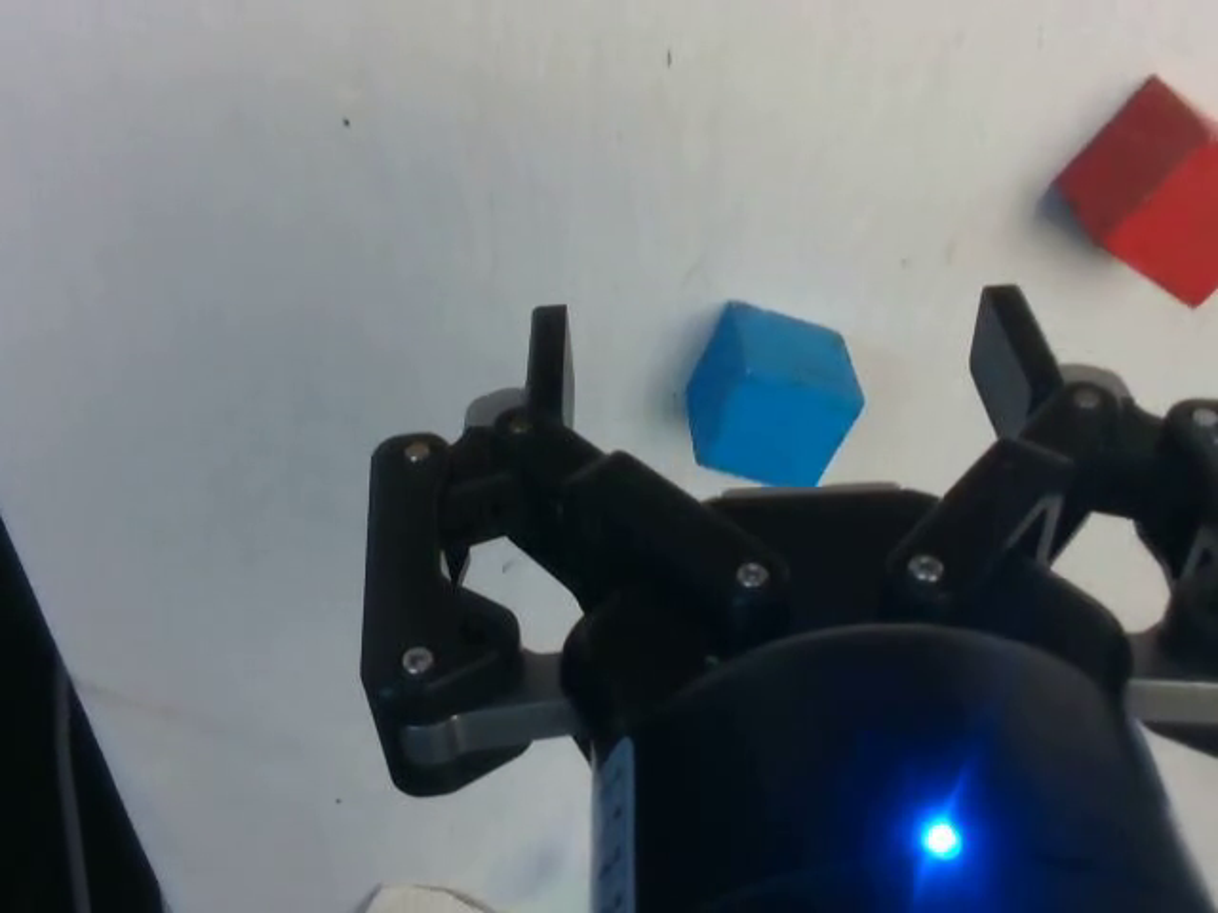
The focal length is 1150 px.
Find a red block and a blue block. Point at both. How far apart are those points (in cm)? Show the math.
Red block: at (1152, 187), depth ≈ 38.3 cm
Blue block: at (771, 394), depth ≈ 42.6 cm
Difference in the image plane ≈ 13.5 cm
Depth difference = 42.6 - 38.3 = 4.3 cm
Straight-line distance = sqrt(difference in the image plane^2 + depth difference^2) = sqrt(13.5^2 + 4.3^2) = 14.2 cm
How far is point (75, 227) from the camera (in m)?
0.427
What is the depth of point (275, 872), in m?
0.704
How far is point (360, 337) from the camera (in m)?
0.461
